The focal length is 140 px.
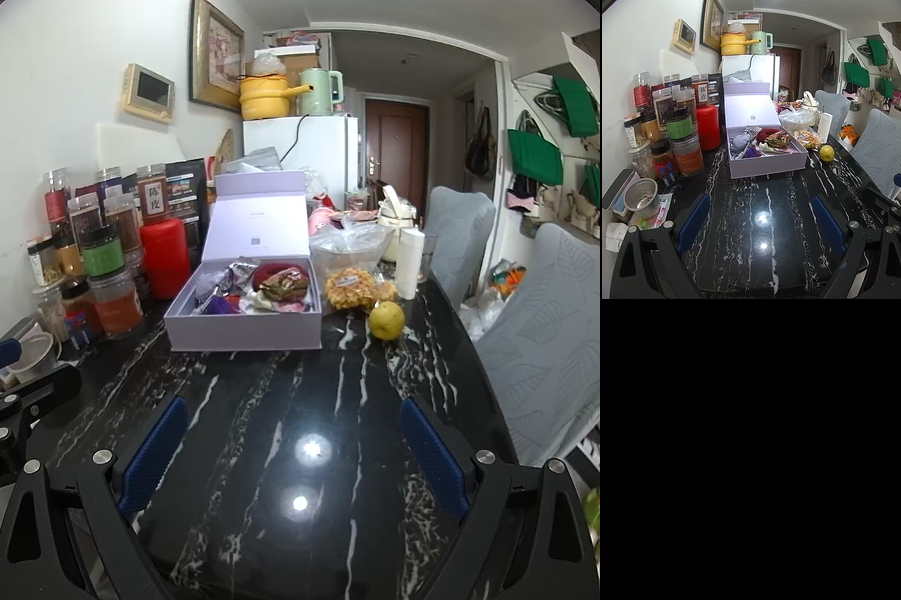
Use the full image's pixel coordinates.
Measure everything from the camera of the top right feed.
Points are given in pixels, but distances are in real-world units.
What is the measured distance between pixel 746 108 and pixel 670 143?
0.364m

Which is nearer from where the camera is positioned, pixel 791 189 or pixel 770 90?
pixel 791 189

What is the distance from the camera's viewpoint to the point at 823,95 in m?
0.958

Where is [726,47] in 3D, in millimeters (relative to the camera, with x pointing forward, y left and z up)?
(968, 231, 869)

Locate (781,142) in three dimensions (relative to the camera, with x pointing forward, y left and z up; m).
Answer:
(0.448, -0.096, 0.024)

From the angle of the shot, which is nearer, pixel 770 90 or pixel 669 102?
pixel 669 102

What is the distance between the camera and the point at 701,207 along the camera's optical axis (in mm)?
97

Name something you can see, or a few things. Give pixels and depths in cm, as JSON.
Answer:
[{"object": "lilac box", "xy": [767, 164], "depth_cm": 37.4}]

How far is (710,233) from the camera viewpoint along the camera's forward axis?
0.228m

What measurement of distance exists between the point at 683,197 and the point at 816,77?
3.502 meters

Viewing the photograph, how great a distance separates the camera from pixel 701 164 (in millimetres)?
387

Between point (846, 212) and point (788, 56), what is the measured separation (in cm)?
421.6

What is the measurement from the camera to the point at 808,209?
0.901 feet

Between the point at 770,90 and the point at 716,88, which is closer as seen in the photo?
the point at 716,88

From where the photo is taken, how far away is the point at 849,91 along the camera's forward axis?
5.183 ft

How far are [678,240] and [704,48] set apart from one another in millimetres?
1119

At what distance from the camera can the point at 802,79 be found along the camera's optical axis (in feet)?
11.208

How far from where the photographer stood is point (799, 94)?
12.230 ft
